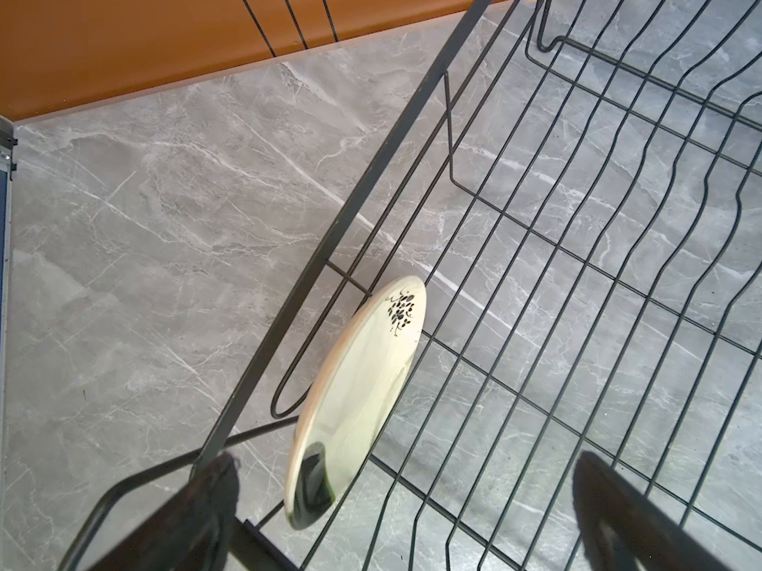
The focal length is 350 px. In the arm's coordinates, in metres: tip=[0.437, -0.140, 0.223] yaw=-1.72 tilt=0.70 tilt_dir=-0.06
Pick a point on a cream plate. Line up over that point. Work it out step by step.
Cream plate: pixel (368, 394)
Where the gripper would land: (421, 399)
Gap right in the picture ≈ -0.038 m
Gap up in the picture ≈ 0.008 m
Picture right, in the arm's axes = (cos(yaw), sin(yaw)) = (cos(-1.72), sin(-1.72)) = (-0.149, -0.989)
Picture up, in the arm's axes = (-sin(yaw), cos(yaw)) = (0.989, -0.149)
Move = gap right · picture right + gap up · picture up = -0.038 · (-0.149, -0.989) + 0.008 · (0.989, -0.149) = (0.014, 0.036) m
New position = tip + move = (0.437, -0.140) + (0.014, 0.036) = (0.451, -0.104) m
Distance to move = √(0.014² + 0.036²) = 0.039 m
Lined up to begin with (within 0.02 m)? 0.039 ≥ 0.02, so no
